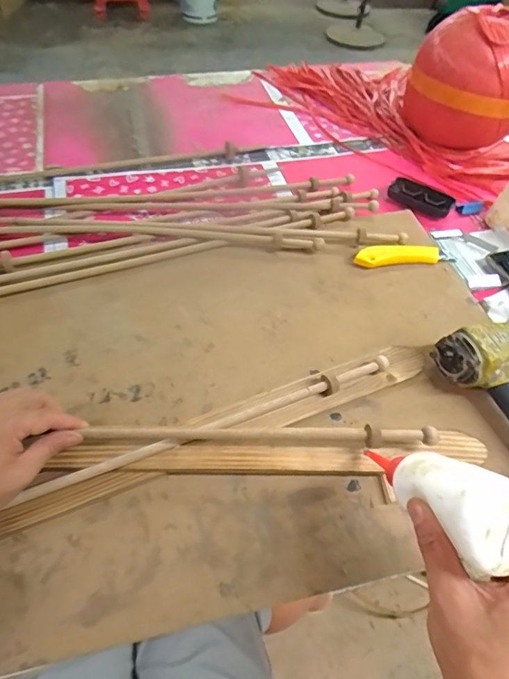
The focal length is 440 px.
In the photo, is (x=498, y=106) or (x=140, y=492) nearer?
(x=140, y=492)

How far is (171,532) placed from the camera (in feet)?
1.409

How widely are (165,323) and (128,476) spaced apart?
0.677 ft

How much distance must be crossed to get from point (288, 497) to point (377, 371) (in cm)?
18.7

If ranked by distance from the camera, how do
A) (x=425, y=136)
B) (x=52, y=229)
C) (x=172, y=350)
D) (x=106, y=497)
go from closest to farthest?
(x=106, y=497)
(x=172, y=350)
(x=52, y=229)
(x=425, y=136)

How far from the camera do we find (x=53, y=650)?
0.364 meters

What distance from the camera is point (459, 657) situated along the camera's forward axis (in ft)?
0.947

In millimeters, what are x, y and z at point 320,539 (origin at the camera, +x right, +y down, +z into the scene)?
(64, 198, 441)

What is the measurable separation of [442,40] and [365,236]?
1.264 ft

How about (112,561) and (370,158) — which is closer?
(112,561)

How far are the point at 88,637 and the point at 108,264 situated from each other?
446 millimetres

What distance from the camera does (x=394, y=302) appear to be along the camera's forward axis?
63.2 cm

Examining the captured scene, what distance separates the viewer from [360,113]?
0.918 meters

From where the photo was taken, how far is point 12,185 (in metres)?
0.718

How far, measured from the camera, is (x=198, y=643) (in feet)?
1.390

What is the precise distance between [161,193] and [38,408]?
463mm

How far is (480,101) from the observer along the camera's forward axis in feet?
2.478

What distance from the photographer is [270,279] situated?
0.635 meters

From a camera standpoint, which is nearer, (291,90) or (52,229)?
(52,229)

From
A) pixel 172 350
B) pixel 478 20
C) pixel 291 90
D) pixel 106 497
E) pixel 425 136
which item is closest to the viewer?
pixel 106 497

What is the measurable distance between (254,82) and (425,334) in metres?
0.729

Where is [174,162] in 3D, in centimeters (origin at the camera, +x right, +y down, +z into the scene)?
(-15.2, -33.0, 79.8)

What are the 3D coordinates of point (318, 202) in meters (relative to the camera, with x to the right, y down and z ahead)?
(0.104, -0.229, 0.737)
